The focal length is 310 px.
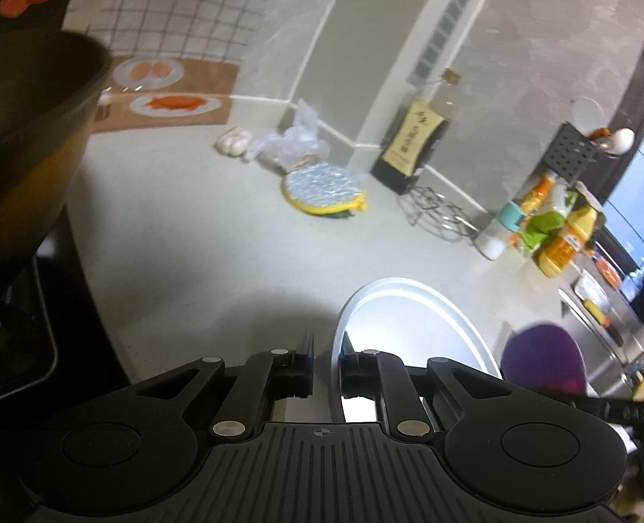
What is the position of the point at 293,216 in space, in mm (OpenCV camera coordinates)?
(-36, -56, 389)

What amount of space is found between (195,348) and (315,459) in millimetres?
186

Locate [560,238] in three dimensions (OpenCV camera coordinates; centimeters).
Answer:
(62.5, -6.2, 64.3)

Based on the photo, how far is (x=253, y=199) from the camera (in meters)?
0.383

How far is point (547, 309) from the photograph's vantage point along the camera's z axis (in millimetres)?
531

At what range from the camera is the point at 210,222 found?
1.047ft

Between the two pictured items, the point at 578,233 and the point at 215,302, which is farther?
the point at 578,233

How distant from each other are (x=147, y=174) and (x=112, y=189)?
0.180ft

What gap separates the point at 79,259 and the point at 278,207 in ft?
0.808

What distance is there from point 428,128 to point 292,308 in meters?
0.430

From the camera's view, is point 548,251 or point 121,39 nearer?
point 121,39

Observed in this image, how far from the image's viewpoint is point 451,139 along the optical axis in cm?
60.2

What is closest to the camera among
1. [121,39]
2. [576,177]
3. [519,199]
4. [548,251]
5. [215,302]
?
[215,302]

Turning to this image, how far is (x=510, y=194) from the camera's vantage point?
0.559 metres

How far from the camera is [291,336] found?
256mm

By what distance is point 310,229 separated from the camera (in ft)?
1.256

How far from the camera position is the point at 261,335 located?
0.244 m

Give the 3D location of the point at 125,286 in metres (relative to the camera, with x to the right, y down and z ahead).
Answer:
(-0.160, 0.020, 0.219)

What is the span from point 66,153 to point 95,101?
2.8cm

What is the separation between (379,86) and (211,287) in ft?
1.442

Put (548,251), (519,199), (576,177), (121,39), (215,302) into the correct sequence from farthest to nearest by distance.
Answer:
(548,251), (519,199), (576,177), (121,39), (215,302)

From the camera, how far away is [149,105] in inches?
15.48
